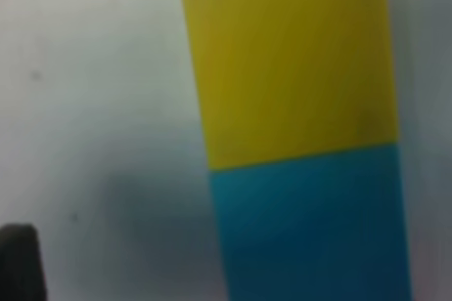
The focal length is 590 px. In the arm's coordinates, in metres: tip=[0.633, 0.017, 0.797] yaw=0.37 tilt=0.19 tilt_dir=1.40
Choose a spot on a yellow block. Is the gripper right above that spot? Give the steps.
Yellow block: pixel (289, 32)
Spot straight below the gripper: (244, 219)
Gap right in the image ≈ 0.010 m
Gap up in the image ≈ 0.043 m
Image right, in the arm's axes = (cos(yaw), sin(yaw)) = (cos(0.37), sin(0.37)) = (0.932, 0.362)
Image up, in the arm's axes = (-sin(yaw), cos(yaw)) = (-0.362, 0.932)
Move = gap right * image right + gap up * image up = 0.010 * (0.932, 0.362) + 0.043 * (-0.362, 0.932) = (-0.006, 0.044) m
Target = tip + move = (0.633, 0.017) + (-0.006, 0.044) = (0.627, 0.061) m
Length of the move = sqrt((-0.006)^2 + 0.044^2) = 0.044 m
Lined up (within 0.02 m)? 0.044 >= 0.02, so no
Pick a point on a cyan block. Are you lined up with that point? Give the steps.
Cyan block: pixel (313, 228)
Spot straight below the gripper: (244, 219)
Gap right in the image ≈ 0.016 m
Gap up in the image ≈ -0.003 m
Image right, in the arm's axes = (cos(yaw), sin(yaw)) = (cos(0.37), sin(0.37)) = (0.932, 0.362)
Image up, in the arm's axes = (-sin(yaw), cos(yaw)) = (-0.362, 0.932)
Move = gap right * image right + gap up * image up = 0.016 * (0.932, 0.362) + (-0.003) * (-0.362, 0.932) = (0.016, 0.003) m
Target = tip + move = (0.633, 0.017) + (0.016, 0.003) = (0.649, 0.020) m
Length of the move = sqrt(0.016^2 + 0.003^2) = 0.016 m
Lined up (within 0.02 m)? 0.016 < 0.02, so yes
